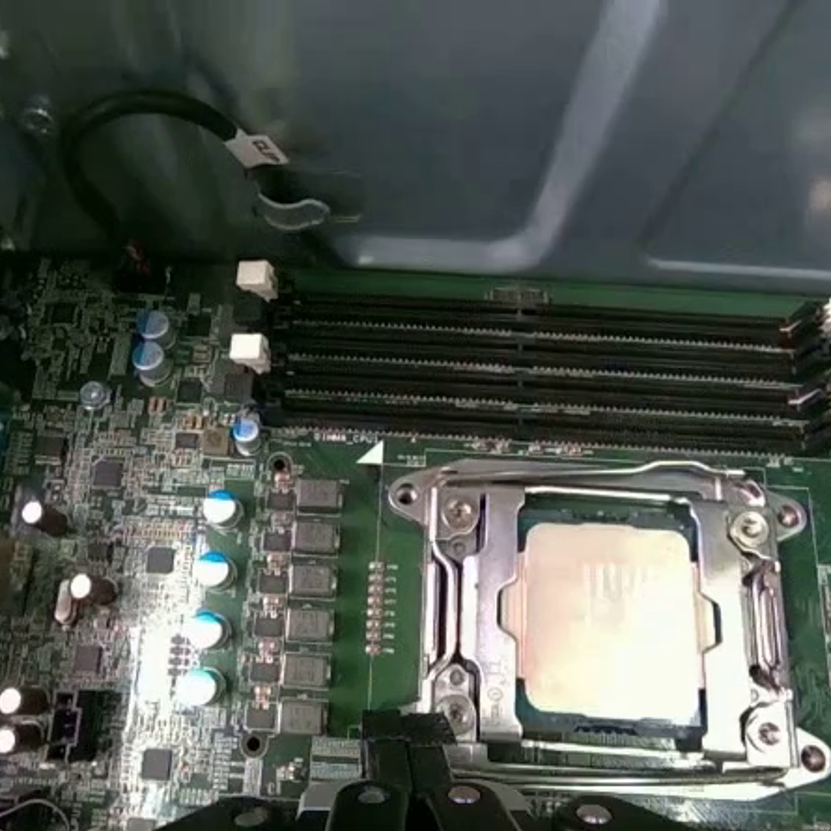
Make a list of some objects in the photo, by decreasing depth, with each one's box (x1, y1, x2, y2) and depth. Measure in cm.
black RAM slot: [284, 295, 784, 347]; 19.3 cm
cylindrical capacitor: [78, 381, 112, 413]; 18.8 cm
cylindrical capacitor: [136, 310, 176, 349]; 18.7 cm
cylindrical capacitor: [131, 342, 174, 387]; 18.4 cm
cylindrical capacitor: [230, 411, 261, 456]; 17.8 cm
cylindrical capacitor: [202, 489, 243, 530]; 17.3 cm
cylindrical capacitor: [19, 499, 69, 538]; 17.0 cm
cylindrical capacitor: [192, 551, 235, 590]; 16.9 cm
cylindrical capacitor: [183, 609, 232, 650]; 16.5 cm
cylindrical capacitor: [69, 573, 118, 605]; 16.5 cm
cylindrical capacitor: [176, 667, 226, 708]; 16.2 cm
metal screw: [575, 805, 613, 825]; 10.7 cm

